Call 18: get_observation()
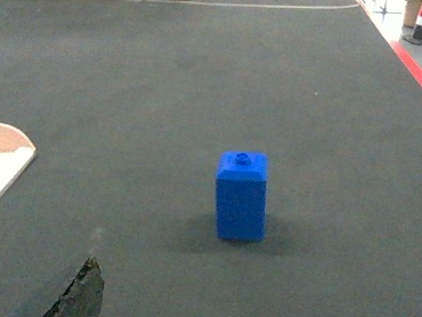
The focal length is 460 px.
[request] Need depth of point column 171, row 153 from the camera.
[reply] 59.1 centimetres
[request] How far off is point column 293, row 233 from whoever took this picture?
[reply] 44.0 centimetres
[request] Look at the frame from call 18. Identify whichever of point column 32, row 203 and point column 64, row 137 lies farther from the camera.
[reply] point column 64, row 137
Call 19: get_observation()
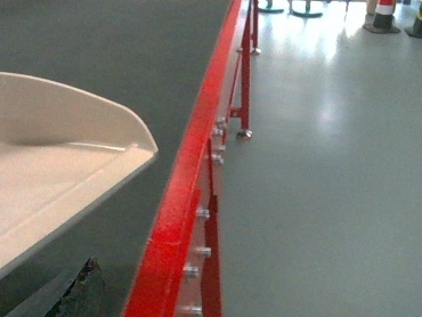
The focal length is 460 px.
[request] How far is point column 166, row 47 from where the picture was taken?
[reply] 100.2 centimetres
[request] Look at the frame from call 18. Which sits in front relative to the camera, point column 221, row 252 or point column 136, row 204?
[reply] point column 221, row 252
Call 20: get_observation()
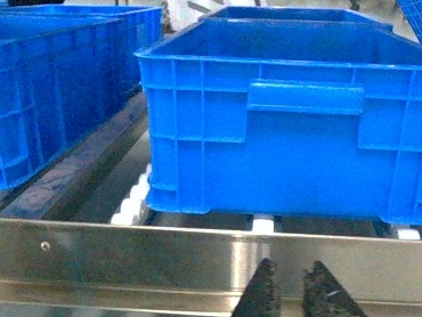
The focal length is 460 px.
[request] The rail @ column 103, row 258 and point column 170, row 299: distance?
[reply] 7.6 centimetres
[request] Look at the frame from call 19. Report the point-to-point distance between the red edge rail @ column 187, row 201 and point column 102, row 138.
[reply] 12.8 centimetres
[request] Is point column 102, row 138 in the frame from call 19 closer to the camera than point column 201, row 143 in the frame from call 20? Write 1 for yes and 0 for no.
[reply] 1
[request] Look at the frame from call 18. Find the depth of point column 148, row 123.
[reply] 67.4 centimetres
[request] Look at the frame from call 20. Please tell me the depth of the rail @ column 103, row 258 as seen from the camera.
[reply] 43.6 centimetres
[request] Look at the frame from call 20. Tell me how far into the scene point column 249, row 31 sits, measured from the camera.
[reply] 81.6 centimetres
